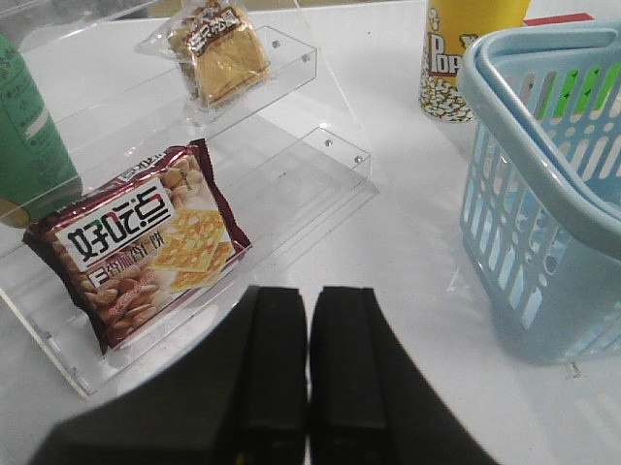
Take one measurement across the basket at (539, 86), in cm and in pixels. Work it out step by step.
Actual size ≈ 26.1 cm
Opposite edges: (539, 26), (539, 359)
Apparent size = 359 - 26 = 333 px
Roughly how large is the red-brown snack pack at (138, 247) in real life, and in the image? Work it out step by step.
Actual size ≈ 13.8 cm
Opposite edges: (67, 288), (224, 199)
Apparent size = sqrt((224 - 67)^2 + (288 - 199)^2) = 180 px
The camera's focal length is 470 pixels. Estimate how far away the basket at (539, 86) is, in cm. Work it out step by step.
Depth = focal length * actual size / apparent size = 470 * 26.1 / 333 = 36.8 cm
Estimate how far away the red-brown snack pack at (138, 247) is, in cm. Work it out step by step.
Depth = focal length * actual size / apparent size = 470 * 13.8 / 180 = 36.0 cm
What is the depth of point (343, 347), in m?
0.09
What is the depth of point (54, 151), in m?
0.34
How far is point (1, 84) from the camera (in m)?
0.28
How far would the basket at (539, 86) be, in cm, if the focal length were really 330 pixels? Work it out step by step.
Depth = focal length * actual size / apparent size = 330 * 26.1 / 333 = 25.9 cm
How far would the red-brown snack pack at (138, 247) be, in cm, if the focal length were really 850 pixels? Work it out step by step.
Depth = focal length * actual size / apparent size = 850 * 13.8 / 180 = 65.2 cm
